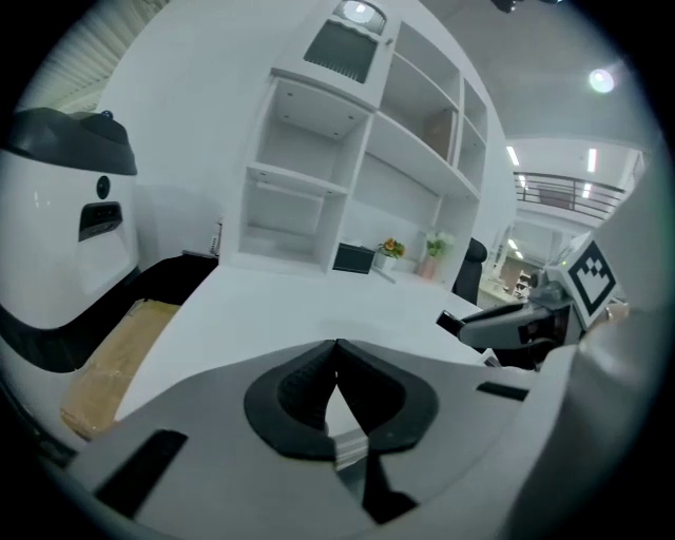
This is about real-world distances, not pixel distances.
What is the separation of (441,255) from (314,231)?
71.8cm

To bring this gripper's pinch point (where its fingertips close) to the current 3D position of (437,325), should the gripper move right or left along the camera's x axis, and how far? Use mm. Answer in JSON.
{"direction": "right", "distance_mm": 249}

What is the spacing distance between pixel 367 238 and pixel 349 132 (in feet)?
1.504

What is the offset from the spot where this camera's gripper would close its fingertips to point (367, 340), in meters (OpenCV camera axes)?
(0.047, 0.068, 0.130)

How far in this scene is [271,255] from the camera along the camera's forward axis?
49.9cm

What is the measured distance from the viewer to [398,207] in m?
0.753

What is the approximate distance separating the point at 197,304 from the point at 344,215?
375mm

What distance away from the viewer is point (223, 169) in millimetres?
462

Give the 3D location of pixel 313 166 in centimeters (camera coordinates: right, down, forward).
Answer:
(-7.6, -38.3, 55.3)

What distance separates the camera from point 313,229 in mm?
643

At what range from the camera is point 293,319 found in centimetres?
24.8

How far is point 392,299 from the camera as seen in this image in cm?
44.4

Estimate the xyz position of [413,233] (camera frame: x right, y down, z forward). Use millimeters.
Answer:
(458, -182, 844)

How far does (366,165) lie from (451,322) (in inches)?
27.26

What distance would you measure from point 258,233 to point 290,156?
313mm

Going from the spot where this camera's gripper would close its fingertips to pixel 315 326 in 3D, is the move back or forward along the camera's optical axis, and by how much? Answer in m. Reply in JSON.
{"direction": "forward", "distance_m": 0.134}

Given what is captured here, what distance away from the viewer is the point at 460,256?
0.703m

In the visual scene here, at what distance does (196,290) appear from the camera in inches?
8.97

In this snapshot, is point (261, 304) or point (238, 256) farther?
point (238, 256)

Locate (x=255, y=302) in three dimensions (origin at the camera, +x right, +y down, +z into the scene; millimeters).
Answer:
(-136, 65, 259)

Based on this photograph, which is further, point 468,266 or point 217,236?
point 468,266

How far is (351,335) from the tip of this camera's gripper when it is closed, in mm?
147

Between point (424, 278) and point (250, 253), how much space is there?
0.868 meters

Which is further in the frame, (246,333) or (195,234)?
(195,234)

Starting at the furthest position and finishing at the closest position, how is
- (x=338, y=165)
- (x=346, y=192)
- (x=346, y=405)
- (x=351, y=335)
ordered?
(x=338, y=165), (x=346, y=192), (x=351, y=335), (x=346, y=405)

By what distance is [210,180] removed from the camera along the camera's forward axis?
46.0 centimetres

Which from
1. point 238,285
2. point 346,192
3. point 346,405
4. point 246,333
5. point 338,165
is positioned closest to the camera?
point 346,405
